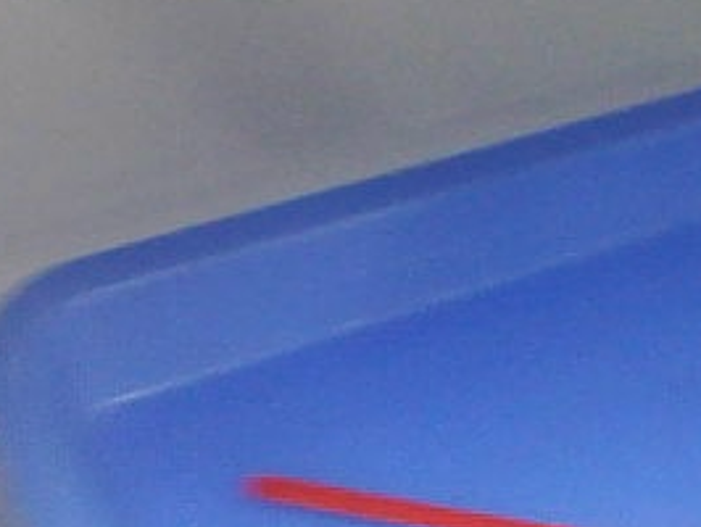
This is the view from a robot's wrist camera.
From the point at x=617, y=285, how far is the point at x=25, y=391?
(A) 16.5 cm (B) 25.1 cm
A
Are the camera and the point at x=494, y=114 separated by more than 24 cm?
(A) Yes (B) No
A
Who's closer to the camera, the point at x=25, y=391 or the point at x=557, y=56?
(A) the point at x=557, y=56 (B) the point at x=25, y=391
B
